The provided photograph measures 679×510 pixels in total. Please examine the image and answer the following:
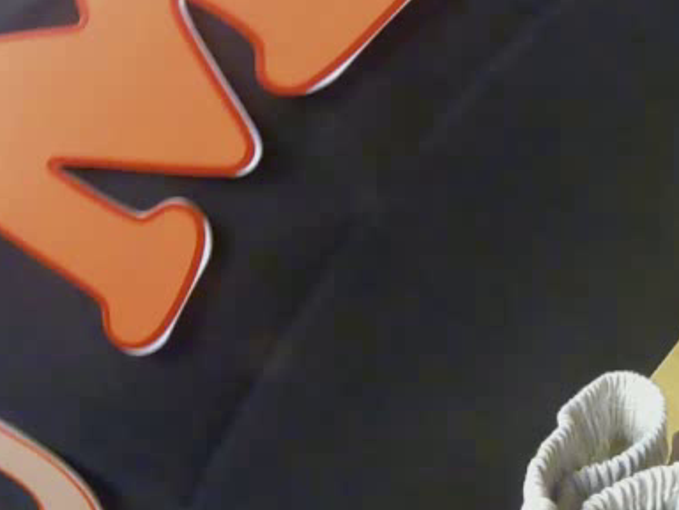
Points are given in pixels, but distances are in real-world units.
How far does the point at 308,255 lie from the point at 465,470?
0.27m

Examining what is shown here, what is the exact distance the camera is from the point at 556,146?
450 mm

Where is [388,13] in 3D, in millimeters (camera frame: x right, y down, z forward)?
(22, -224, 432)

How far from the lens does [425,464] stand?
0.49m

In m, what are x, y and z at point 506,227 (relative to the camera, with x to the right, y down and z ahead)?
(0.139, -0.027, 0.460)

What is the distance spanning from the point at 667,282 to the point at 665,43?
0.26 metres

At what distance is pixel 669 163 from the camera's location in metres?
0.45

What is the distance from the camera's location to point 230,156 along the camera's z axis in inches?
17.79

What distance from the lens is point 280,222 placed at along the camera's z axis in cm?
46.4

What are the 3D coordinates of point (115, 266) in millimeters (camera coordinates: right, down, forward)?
(-198, 4, 467)

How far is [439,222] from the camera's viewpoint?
0.46 meters

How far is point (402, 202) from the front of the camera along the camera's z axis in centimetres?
46.2

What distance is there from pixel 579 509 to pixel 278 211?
37.6 cm

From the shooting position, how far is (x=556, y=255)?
0.46 meters

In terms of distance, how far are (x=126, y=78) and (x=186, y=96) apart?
6.3 cm

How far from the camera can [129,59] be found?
435 millimetres

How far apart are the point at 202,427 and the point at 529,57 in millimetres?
457

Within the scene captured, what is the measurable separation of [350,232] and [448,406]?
192 mm
